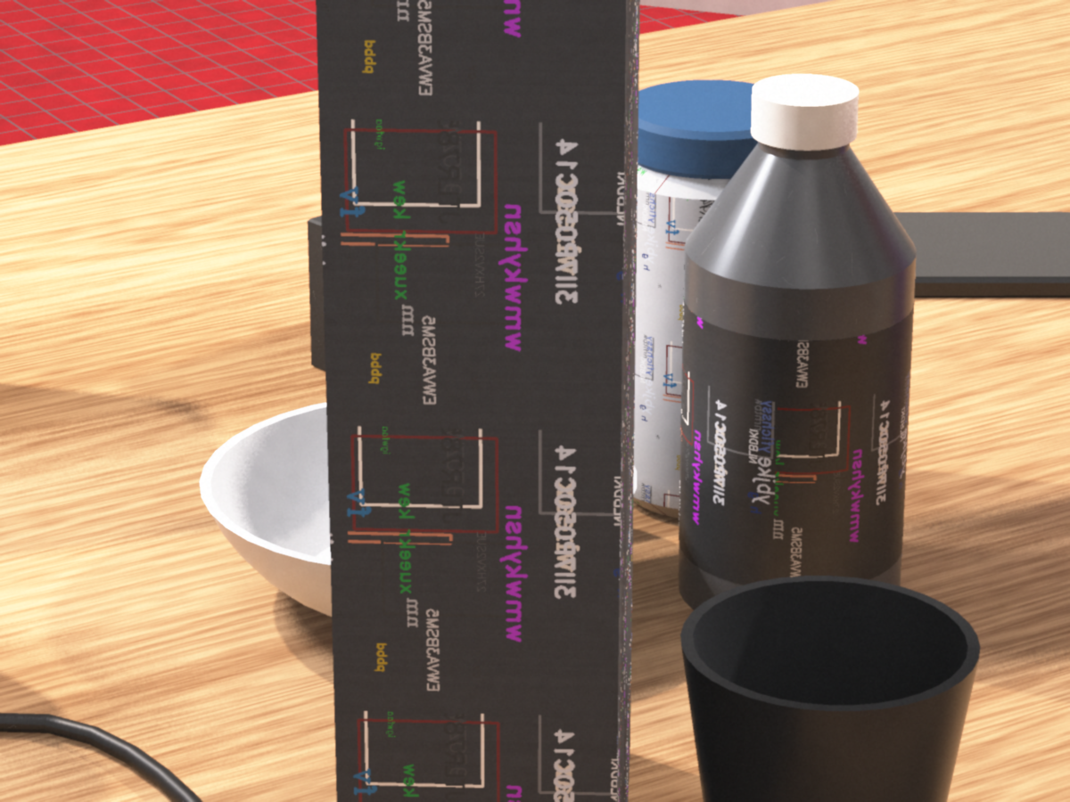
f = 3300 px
Between the bottle at pixel (x=795, y=357) and the surface at (x=523, y=398), which is at greater depth?
Farther: the bottle at pixel (x=795, y=357)
depth of the surface at (x=654, y=349)
Roughly is fine.
About 102 cm.
Please estimate how far the surface at (x=654, y=349) lies from the bottle at pixel (x=795, y=357). Roughly is fine.
It comes to 9 cm.
The surface at (x=764, y=263) — depth? Roughly is fine.
The depth is 93 cm.
Estimate how far from the lens the surface at (x=224, y=650) is. Roughly is fine.
Looks like 96 cm.
which one closer to camera, the surface at (x=711, y=592) or the surface at (x=701, y=675)?
That's the surface at (x=701, y=675).
How much distance separates the camera from the surface at (x=748, y=388)? Roughly is fine.
It's 94 cm away.
